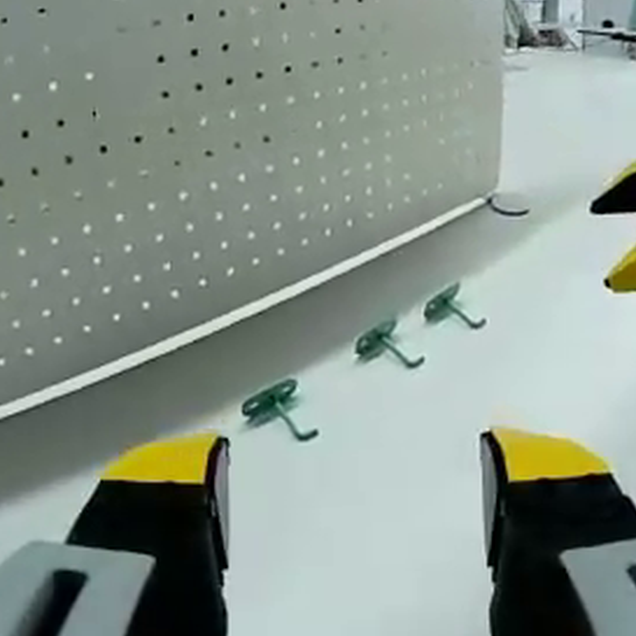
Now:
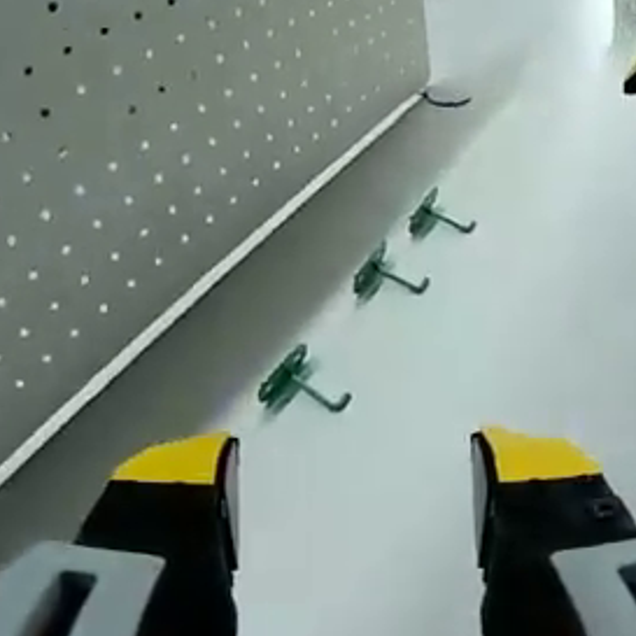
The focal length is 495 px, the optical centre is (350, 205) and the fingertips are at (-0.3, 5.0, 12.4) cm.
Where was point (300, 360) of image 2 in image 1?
[288, 392]
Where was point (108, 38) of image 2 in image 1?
[200, 93]
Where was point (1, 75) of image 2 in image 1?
[106, 101]
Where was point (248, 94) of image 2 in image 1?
[313, 165]
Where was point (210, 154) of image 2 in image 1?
[270, 208]
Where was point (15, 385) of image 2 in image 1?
[53, 340]
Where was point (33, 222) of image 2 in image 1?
[107, 220]
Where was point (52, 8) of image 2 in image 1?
[159, 60]
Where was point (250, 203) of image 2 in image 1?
[295, 258]
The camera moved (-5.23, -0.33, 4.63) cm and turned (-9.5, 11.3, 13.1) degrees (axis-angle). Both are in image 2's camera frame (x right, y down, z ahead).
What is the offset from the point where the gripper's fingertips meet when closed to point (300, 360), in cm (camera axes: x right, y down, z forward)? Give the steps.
Same point in image 1: (288, 392)
Lens distortion: small
With the camera's turn undone = (288, 392) rotated by (9.5, -11.3, -13.1) degrees = (227, 328)
Disparity in x = 227 - 300 = -73 px
Pixels from centre = 227 - 350 = -123 px
Depth = (focal length * move right - pixels from centre * move ahead) / disparity = (495 * (-5.23) - (-123) * 4.63) / (-73) = (-2588.85 - (-569.49)) / (-73) = -2019.36 / (-73) = 27.7 cm
Right of the camera: about -2.9 cm
Down from the camera: about 9.0 cm
From the fingertips = (right, down, depth) - fingertips = (-2.9, 9.0, 27.7) - (-0.3, 5.0, 12.4) = (-2.6, 4.0, 15.3) cm
If I closed now, would that point be between the fingertips? no
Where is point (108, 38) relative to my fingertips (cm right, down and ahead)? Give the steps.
Same point in image 1: (200, 93)
Lens distortion: too large to triangulate
Estimated depth: about 24.5 cm
Right of the camera: about -13.7 cm
Down from the camera: about -9.5 cm
From the fingertips = (right, down, depth) - fingertips = (-13.7, -9.5, 24.5) - (-0.3, 5.0, 12.4) = (-13.4, -14.5, 12.1) cm
If I closed now, would that point be between the fingertips? no
